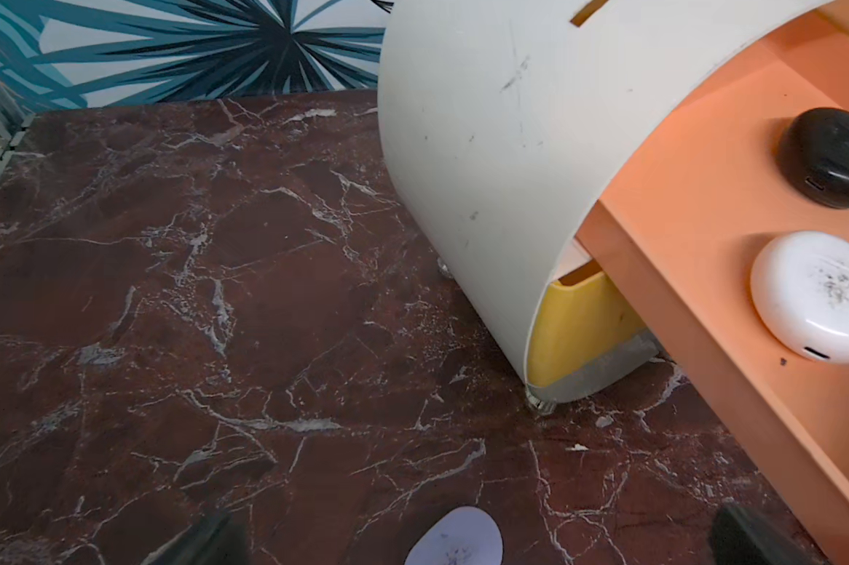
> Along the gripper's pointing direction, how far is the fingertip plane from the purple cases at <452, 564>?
10.1 cm
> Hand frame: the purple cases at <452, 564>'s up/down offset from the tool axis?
17.3 cm down
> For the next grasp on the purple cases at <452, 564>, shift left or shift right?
left
